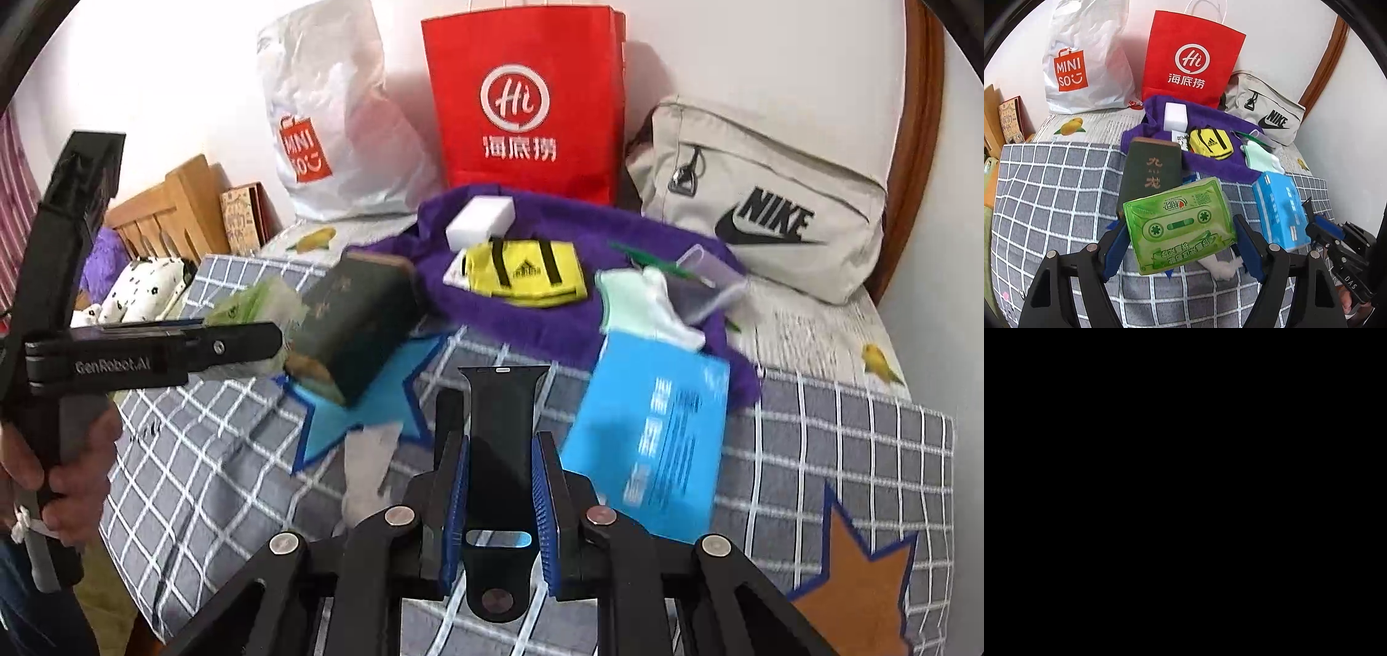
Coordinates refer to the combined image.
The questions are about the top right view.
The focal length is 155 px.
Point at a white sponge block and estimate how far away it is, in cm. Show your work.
Position in the image: (1176, 116)
Endpoints: (1163, 116), (1187, 118)
Span in pixels = sqrt((1187 - 1163)**2 + (118 - 116)**2) = 24 px
Physical span ~ 5.3 cm
Distance from the camera = focal length * physical span / span in pixels = 155 * 5.3 / 24 = 34.2 cm
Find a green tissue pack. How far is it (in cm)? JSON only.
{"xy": [1178, 225], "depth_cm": 9.6}
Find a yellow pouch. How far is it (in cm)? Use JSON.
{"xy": [1209, 144], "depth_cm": 31.9}
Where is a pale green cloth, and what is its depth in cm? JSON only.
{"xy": [1257, 156], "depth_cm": 30.4}
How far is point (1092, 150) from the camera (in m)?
0.24
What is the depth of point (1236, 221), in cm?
10.1
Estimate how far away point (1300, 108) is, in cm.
42.5
